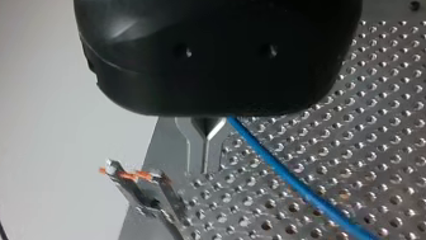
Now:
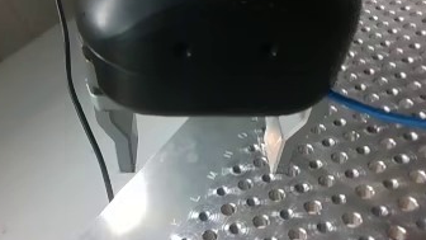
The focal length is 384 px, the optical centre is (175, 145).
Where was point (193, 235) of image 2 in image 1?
out of view
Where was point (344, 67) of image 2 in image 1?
[224, 167]
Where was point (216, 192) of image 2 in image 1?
out of view
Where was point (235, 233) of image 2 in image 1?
out of view
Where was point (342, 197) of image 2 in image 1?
out of view
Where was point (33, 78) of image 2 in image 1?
out of view
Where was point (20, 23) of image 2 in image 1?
out of view
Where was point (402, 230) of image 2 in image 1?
out of view
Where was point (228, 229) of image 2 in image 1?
out of view
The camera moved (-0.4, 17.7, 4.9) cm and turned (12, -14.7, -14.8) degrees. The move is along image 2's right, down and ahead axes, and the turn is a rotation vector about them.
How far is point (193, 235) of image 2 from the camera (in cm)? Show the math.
Match in image 1: out of view, so can't triangulate
Depth ~ 21.2 cm
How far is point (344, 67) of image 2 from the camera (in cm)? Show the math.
Match in image 1: (224, 167)
Lens distortion: small
Without the rotation = (224, 167) rotated by (-12, 14.7, 14.8) degrees = (314, 281)
Shift in y = 281 - 67 = 214 px
Pixels from centre = 281 - 145 = 136 px
Depth = (focal length * move down - pixels from centre * move ahead) / shift = (384 * 17.7 - 136 * 4.9) / 214 = (6796.8 - 666.4) / 214 = 6130.4 / 214 = 28.6 cm
